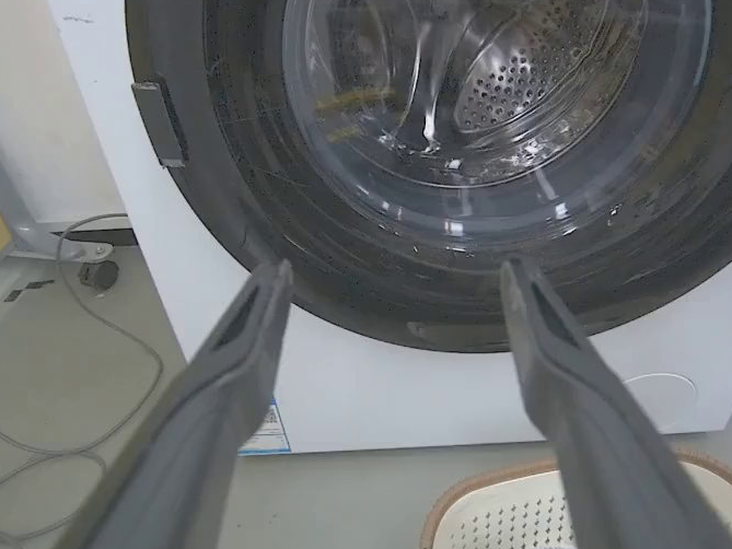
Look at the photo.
Camera-to-spot at column 10, row 273 range? Round it. 109 centimetres.
Which is nearer in depth, the spot at column 67, row 18 or the spot at column 12, row 236? The spot at column 67, row 18.
What's nearer the camera in this picture, the spot at column 245, row 76 or the spot at column 383, row 182? The spot at column 245, row 76.
Range to the spot at column 196, row 213? Round it. 43 centimetres.
Looking at this photo, what's the depth of the spot at column 535, row 302? Round it. 9 centimetres.
Report the point-to-point distance between the spot at column 245, row 76 and the spot at column 67, row 18. Round it. 12 centimetres.
